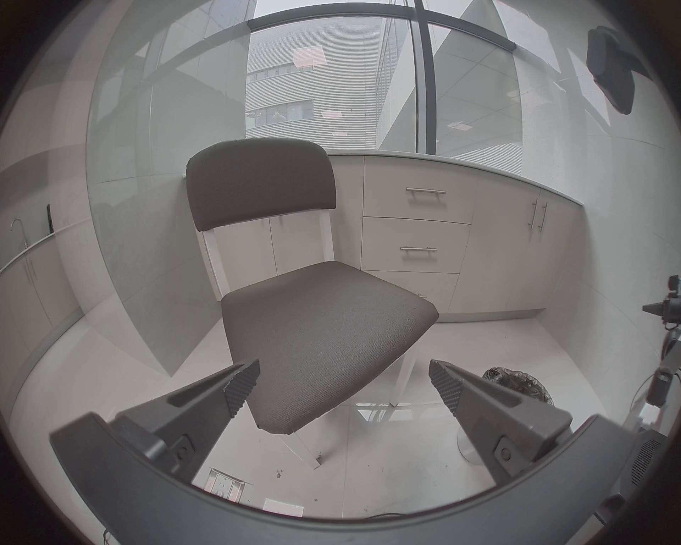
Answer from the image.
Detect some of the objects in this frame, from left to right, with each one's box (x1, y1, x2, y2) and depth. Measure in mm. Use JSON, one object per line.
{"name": "dark gray chair", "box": [186, 138, 439, 467], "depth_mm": 288}
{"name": "beige drawer cabinet", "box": [361, 217, 470, 273], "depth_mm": 717}
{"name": "beige drawer cabinet", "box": [364, 156, 478, 224], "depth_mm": 617}
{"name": "beige drawer cabinet", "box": [367, 271, 458, 313], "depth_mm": 788}
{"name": "beige drawer cabinet", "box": [449, 171, 541, 313], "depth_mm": 608}

